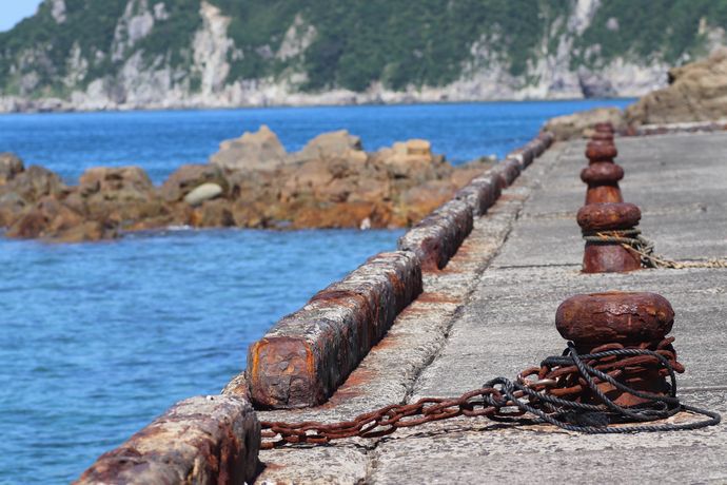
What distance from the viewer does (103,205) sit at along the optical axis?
32750 millimetres

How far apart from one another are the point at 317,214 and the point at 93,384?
15.0 metres

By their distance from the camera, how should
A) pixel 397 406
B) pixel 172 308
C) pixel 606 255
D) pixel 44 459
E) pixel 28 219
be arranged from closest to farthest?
1. pixel 397 406
2. pixel 606 255
3. pixel 44 459
4. pixel 172 308
5. pixel 28 219

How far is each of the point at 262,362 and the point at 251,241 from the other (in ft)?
77.7

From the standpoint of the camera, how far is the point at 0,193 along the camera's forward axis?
37.2 meters

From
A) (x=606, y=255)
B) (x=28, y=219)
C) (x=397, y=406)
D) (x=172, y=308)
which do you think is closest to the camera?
(x=397, y=406)

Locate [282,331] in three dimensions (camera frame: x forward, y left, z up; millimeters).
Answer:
(4590, 276, -305)

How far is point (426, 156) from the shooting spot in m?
39.8

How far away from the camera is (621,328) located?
13.4 ft

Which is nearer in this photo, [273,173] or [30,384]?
[30,384]

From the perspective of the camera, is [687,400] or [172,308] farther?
[172,308]

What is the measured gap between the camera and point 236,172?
4144 centimetres

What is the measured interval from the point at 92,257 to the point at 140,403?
554 inches

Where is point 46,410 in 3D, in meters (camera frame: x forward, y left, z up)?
(13.33, 3.15, -1.67)

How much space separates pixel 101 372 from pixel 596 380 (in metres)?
11.7

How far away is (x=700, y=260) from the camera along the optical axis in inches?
306

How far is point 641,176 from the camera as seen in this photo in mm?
15023

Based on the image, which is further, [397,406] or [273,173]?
[273,173]

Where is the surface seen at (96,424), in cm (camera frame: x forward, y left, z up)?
(1260, 251, -171)

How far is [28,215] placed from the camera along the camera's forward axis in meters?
31.1

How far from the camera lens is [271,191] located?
33.1 m

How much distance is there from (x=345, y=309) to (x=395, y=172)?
97.9 feet

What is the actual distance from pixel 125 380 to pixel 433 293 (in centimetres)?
831
